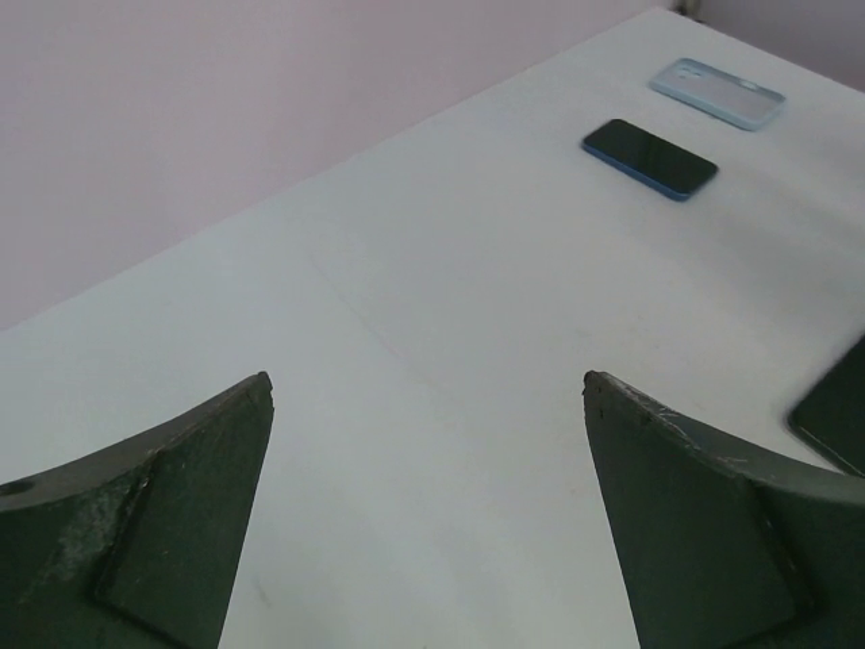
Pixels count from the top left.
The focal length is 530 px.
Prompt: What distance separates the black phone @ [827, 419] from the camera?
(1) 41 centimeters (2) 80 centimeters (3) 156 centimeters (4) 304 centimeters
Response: 1

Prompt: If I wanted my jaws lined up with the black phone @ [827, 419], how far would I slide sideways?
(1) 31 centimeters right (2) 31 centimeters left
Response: 1

